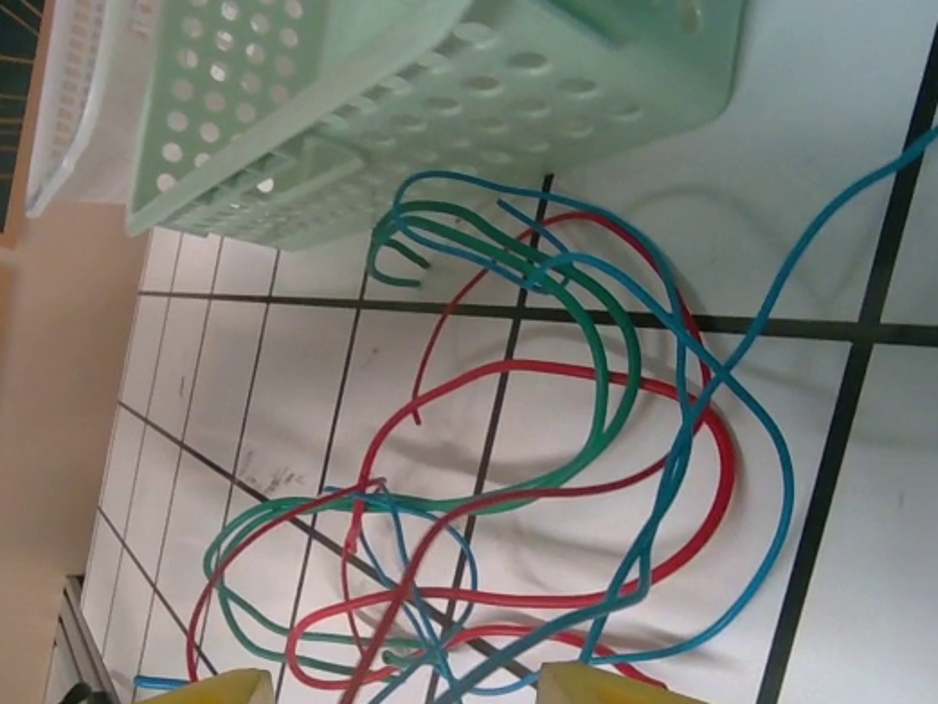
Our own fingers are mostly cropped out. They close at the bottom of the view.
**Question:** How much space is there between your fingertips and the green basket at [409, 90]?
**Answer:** approximately 13.3 centimetres

